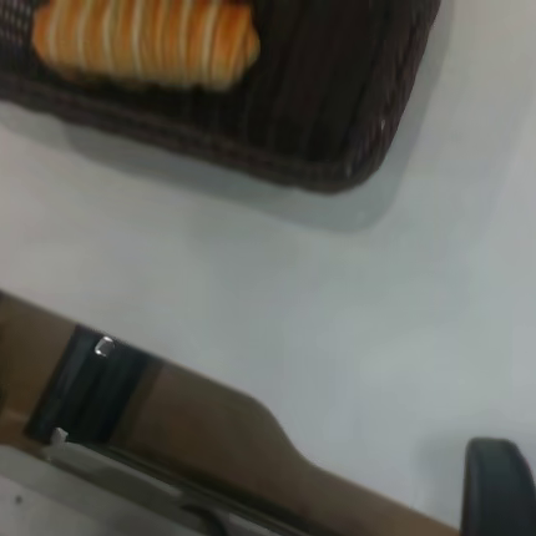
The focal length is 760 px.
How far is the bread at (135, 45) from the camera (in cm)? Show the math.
Physical size ≈ 14.7 cm
Edges: (34, 45), (258, 45)
Size in the image = 258 - 34 = 224 px
Distance = focal length · physical size / size in the image = 760 · 14.7 / 224 = 49.9 cm
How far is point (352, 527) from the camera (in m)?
1.386
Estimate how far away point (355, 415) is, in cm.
49.4
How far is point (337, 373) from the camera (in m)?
0.499
